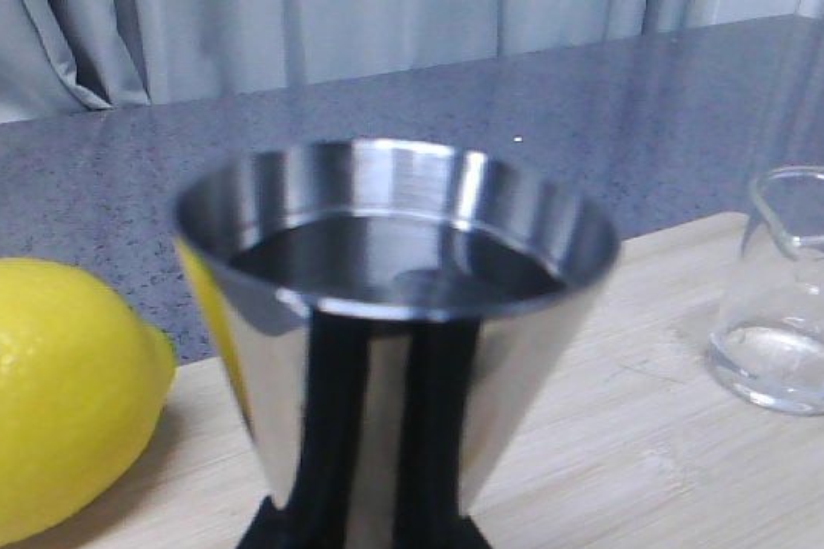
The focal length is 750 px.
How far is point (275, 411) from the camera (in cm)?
7.3
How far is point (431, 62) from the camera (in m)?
0.607
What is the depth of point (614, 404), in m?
0.235
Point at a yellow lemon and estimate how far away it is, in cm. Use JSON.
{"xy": [3, 399], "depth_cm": 15.5}
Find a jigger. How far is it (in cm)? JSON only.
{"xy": [395, 339], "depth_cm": 5.9}
